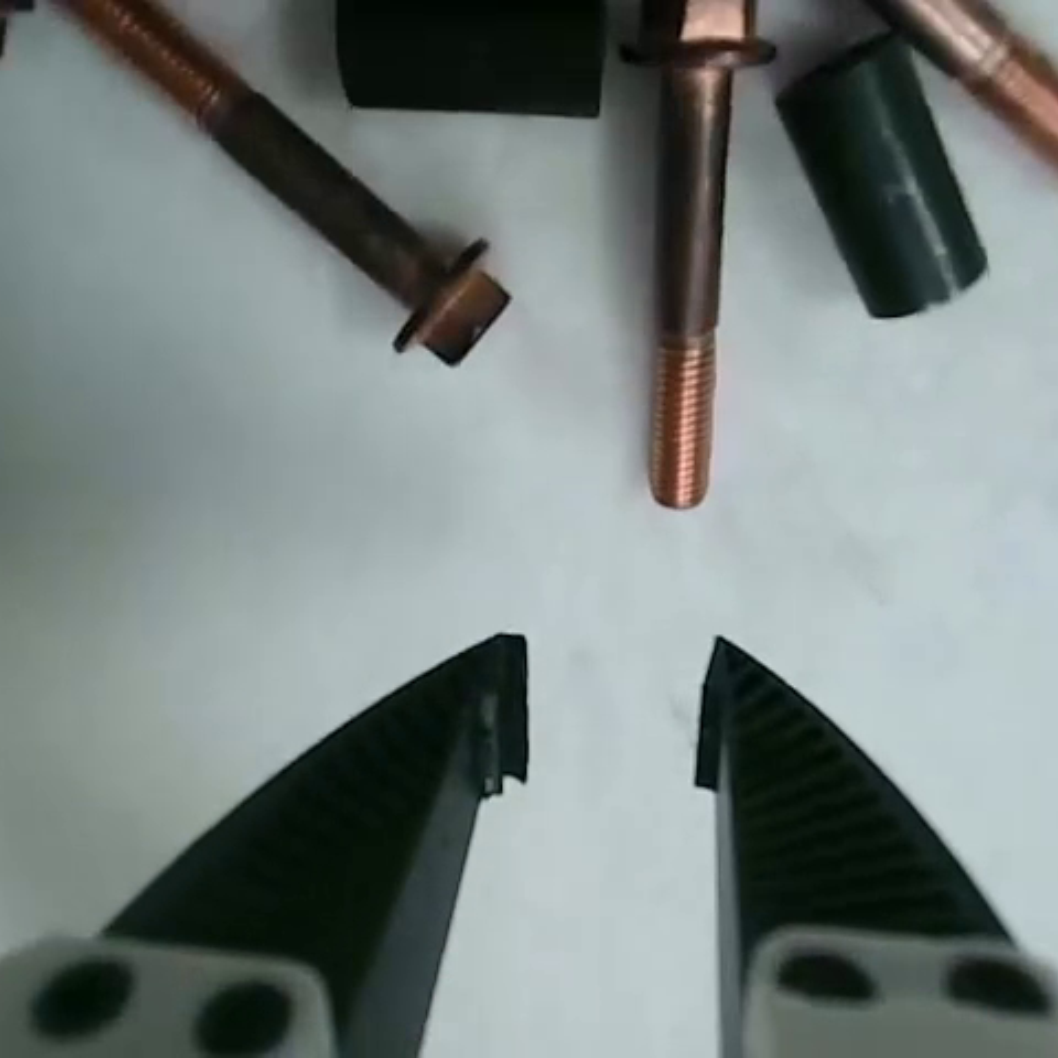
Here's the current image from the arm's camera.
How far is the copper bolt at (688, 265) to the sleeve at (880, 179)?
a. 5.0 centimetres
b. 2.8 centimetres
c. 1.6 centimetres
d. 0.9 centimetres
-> b
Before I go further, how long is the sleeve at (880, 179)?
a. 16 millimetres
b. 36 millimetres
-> b
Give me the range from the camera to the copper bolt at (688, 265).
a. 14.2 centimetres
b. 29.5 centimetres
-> a
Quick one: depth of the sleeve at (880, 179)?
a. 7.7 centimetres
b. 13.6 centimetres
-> b
